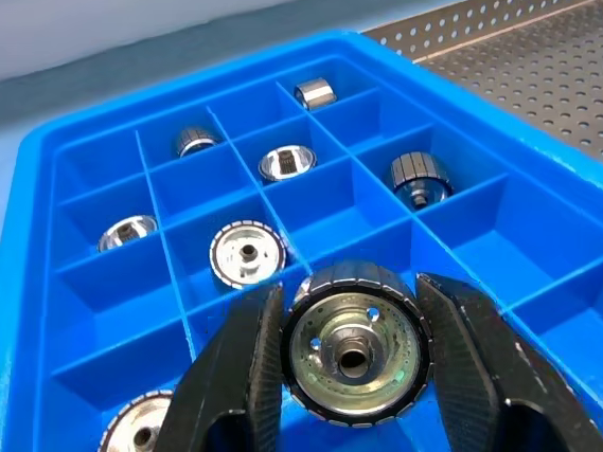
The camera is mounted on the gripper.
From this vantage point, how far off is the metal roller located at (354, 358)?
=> Around 3.7 inches.
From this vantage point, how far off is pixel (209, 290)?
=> Around 8.1 inches.
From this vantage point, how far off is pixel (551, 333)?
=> Around 6.4 inches.
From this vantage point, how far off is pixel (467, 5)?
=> Around 16.7 inches.
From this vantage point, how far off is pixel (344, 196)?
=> Around 8.9 inches.
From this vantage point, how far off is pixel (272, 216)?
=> Around 7.8 inches.
